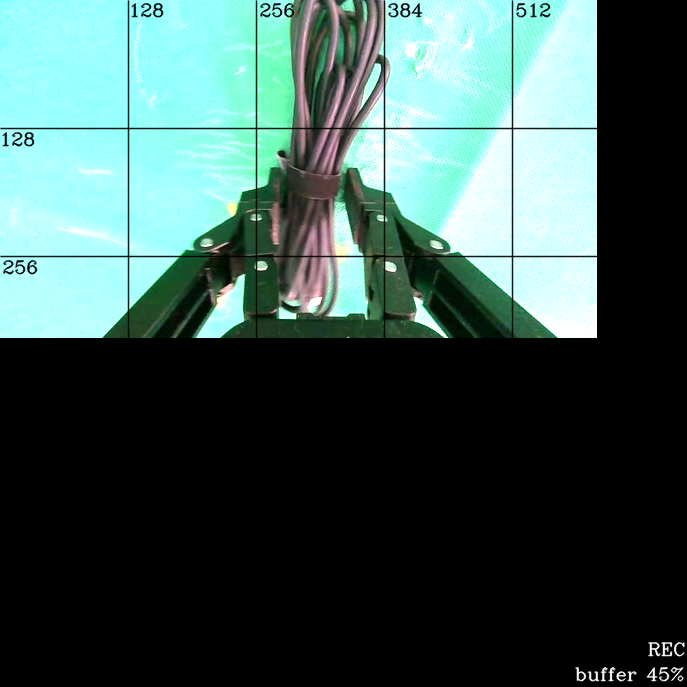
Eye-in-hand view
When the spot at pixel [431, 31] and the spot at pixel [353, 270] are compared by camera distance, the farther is the spot at pixel [353, 270].
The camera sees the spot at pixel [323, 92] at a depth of 13.5 cm.
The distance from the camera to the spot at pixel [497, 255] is 17.5 cm.
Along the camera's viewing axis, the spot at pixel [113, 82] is 15.4 cm out.
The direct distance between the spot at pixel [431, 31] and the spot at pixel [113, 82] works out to 15.6 cm.
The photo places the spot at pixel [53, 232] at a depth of 18.6 cm.
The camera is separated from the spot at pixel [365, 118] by 14.1 cm.
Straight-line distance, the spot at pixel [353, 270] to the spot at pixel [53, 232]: 18.4 cm.
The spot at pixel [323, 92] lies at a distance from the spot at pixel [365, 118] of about 2.3 cm.
